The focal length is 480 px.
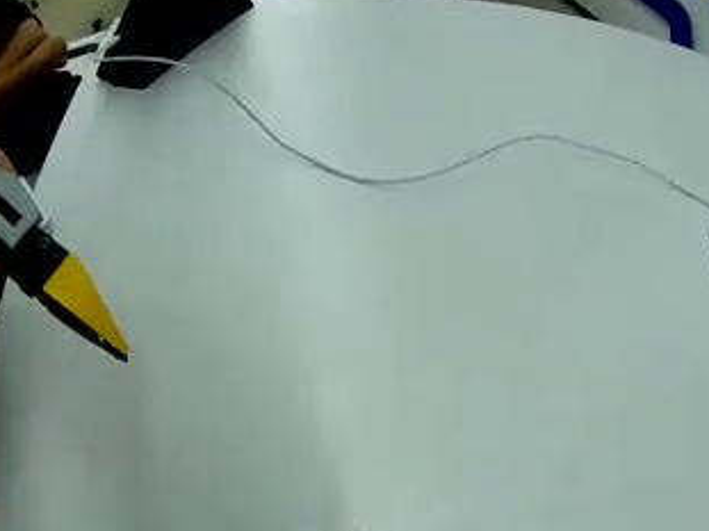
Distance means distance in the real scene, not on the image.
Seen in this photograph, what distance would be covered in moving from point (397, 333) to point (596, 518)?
0.16 meters

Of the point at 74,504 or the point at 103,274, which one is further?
the point at 103,274

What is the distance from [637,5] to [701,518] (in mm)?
2989

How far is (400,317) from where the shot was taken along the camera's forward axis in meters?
0.28

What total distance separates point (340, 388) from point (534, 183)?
0.23m

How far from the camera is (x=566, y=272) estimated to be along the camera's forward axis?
1.029 ft

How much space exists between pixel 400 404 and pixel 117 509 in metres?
0.16

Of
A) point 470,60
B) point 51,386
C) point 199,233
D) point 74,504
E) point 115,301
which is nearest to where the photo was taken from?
point 74,504

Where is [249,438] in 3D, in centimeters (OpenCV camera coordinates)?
(-5.4, 8.7, 23.0)

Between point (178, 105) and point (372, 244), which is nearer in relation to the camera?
point (372, 244)

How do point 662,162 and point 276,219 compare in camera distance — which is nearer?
point 276,219

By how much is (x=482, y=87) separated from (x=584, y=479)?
1.231 feet

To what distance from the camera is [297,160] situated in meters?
0.36

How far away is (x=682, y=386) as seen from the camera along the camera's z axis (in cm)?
26.5

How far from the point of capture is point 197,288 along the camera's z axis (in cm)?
28.4

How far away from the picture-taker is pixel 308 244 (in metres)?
0.31

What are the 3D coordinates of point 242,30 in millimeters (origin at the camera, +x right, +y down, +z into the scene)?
(-127, -275, 502)

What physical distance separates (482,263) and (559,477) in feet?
0.48

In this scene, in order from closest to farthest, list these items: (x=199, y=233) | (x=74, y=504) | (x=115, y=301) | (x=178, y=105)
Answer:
1. (x=74, y=504)
2. (x=115, y=301)
3. (x=199, y=233)
4. (x=178, y=105)

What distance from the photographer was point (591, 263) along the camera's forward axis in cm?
32.2

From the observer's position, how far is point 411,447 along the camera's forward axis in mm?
233

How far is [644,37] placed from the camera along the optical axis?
0.67 meters

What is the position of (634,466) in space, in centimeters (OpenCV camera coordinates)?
(16.6, 11.3, 23.1)
